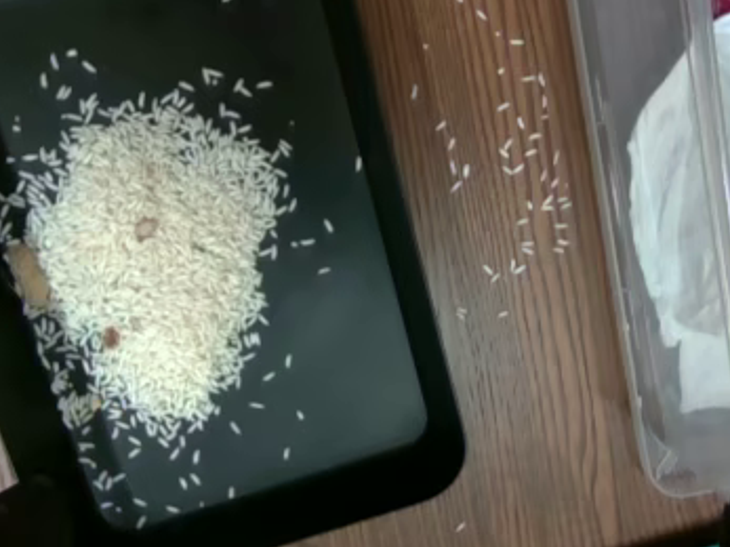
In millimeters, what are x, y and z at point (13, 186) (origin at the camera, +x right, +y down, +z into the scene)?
(-153, -38, 305)

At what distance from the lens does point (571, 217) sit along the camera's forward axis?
33.8 cm

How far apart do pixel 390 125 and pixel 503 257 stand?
8.6 cm

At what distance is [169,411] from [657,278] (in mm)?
247

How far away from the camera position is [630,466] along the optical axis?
1.190ft

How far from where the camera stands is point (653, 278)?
33.6 centimetres

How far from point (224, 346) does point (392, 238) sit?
94 mm

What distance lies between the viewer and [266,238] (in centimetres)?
32.1

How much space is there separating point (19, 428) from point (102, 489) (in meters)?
0.047

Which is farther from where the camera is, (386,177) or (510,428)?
(510,428)

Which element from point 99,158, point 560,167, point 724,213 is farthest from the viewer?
point 560,167

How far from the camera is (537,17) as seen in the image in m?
0.322

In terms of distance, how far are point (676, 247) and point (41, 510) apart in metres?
0.309

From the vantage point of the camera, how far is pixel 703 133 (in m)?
0.243

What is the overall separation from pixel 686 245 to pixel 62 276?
0.961ft

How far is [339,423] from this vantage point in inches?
13.39

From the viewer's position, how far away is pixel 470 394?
0.346 meters

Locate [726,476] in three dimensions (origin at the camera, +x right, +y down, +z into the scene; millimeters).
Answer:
(198, 111, 362)

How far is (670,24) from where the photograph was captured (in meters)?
0.323

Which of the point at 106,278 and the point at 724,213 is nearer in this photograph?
the point at 724,213

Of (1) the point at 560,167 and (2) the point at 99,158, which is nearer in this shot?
(2) the point at 99,158

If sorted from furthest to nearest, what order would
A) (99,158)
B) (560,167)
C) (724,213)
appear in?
(560,167) > (99,158) > (724,213)

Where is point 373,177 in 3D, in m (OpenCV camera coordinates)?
(0.004, -0.045, 0.323)
